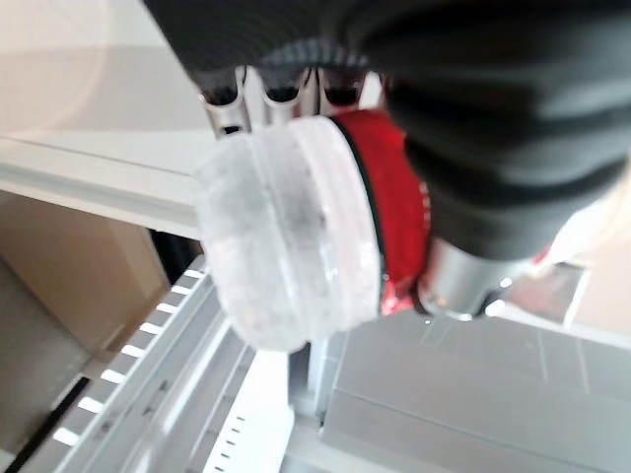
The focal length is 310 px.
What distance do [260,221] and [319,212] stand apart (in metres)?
0.015

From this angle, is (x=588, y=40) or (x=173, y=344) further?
(x=173, y=344)

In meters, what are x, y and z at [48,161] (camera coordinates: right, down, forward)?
(-0.364, -0.124, 0.410)

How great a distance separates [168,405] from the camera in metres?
0.287

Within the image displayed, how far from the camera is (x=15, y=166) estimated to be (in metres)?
0.435

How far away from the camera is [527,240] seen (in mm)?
62

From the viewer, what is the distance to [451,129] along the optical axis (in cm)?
5.3

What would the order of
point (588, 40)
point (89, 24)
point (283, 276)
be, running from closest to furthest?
point (588, 40)
point (283, 276)
point (89, 24)

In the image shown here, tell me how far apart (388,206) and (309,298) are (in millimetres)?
32

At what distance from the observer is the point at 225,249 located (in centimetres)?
7.8

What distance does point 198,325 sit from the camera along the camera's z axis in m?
0.364

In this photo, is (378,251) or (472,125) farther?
(378,251)

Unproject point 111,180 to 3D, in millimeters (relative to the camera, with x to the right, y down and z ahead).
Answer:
(-273, -95, 402)

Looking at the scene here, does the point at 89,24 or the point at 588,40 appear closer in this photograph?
the point at 588,40

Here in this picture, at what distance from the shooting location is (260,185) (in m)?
0.077

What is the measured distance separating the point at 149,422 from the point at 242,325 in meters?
0.260

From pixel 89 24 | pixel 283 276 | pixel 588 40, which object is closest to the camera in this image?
pixel 588 40

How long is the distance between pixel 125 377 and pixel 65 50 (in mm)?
331

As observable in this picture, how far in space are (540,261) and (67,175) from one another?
1.752 ft

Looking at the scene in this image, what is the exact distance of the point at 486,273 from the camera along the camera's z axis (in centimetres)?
7.4

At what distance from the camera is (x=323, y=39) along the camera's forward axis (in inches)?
2.49

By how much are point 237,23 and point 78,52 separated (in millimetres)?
368

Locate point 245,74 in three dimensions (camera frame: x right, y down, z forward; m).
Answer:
(-0.033, -0.077, 0.132)
